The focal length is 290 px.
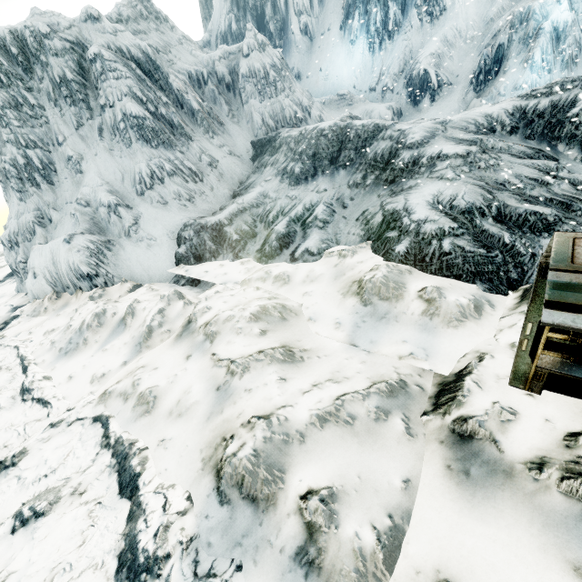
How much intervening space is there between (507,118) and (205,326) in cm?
1190

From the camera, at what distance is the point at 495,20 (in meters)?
17.7

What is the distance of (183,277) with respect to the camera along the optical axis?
1223 cm

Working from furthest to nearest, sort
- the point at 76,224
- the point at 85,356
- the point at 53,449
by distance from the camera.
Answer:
the point at 76,224 → the point at 85,356 → the point at 53,449

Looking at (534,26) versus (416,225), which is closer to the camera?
(416,225)

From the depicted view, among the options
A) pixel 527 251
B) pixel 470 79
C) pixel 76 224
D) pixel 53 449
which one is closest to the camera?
pixel 53 449

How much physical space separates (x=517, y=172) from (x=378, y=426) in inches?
325

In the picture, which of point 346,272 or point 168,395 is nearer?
point 168,395

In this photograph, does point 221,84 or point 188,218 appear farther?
point 221,84

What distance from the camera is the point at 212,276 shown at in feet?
36.2

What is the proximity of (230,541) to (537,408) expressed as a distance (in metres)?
4.75

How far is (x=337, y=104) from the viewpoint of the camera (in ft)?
68.5

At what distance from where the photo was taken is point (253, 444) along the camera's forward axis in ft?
14.9

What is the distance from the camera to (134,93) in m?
14.3

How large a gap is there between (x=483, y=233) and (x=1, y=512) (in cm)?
1180

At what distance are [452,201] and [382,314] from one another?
3.92m

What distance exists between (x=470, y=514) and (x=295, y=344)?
416 centimetres

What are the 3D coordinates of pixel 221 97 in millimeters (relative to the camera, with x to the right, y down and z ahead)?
(-4329, -12026, 18109)

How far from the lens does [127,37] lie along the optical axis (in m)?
15.2

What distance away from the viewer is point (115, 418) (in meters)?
6.49

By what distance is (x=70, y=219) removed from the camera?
14.2 metres

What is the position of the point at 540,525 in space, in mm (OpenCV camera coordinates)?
(2902, 2722, 3383)

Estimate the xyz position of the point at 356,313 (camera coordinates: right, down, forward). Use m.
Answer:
(1.64, 0.56, 7.34)
